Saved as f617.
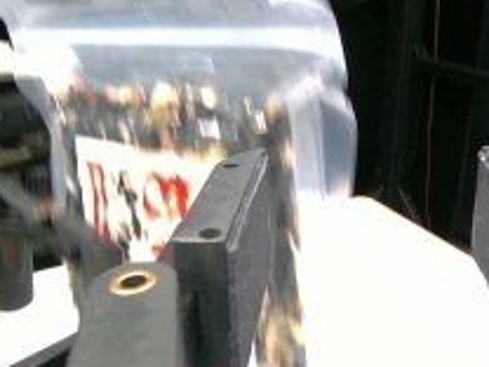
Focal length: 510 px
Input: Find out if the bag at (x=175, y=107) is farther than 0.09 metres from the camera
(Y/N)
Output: Y
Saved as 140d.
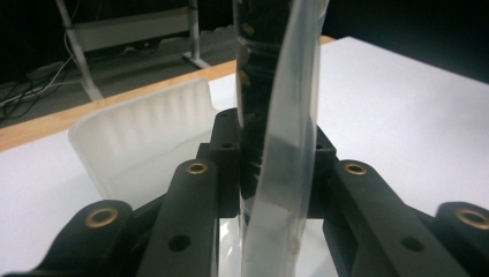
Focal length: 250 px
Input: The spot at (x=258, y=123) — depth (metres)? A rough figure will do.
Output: 0.08
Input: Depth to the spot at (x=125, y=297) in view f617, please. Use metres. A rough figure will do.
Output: 0.07
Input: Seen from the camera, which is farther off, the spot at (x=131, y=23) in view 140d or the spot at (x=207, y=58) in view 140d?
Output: spot at (x=207, y=58) in view 140d
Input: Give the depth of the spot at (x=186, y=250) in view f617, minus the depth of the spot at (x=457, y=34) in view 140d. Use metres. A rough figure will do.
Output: -0.47
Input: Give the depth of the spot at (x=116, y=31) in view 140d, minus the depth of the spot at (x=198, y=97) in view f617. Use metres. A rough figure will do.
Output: 1.30
